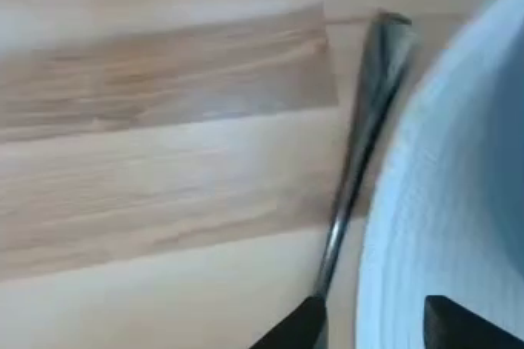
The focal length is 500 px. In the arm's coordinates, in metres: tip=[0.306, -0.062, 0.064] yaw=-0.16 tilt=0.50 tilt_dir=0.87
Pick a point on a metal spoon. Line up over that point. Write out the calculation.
Metal spoon: pixel (357, 151)
Going straight down, the gripper lands at: (304, 299)
Offset right in the image ≈ 0.021 m
Offset up in the image ≈ 0.055 m
Image right, in the arm's axes = (cos(yaw), sin(yaw)) = (cos(-0.16), sin(-0.16)) = (0.987, -0.159)
Image up, in the arm's axes = (-sin(yaw), cos(yaw)) = (0.159, 0.987)
Move = offset right × image right + offset up × image up = 0.021 × (0.987, -0.159) + 0.055 × (0.159, 0.987) = (0.029, 0.051) m
Target = tip + move = (0.306, -0.062) + (0.029, 0.051) = (0.335, -0.011) m
Length of the move = √(0.029² + 0.051²) = 0.059 m
Lined up to begin with (within 0.02 m)? 0.059 ≥ 0.02, so no
